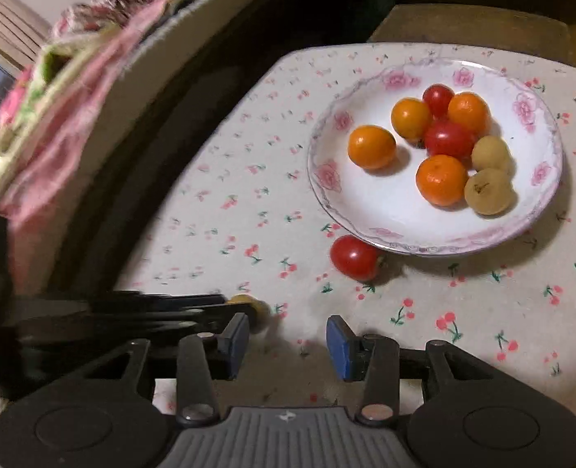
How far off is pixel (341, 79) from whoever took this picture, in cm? Its depth is about 31 centimeters.
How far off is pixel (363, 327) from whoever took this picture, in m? It's about 0.18 meters away.
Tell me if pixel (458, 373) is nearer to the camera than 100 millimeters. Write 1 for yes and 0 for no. 1
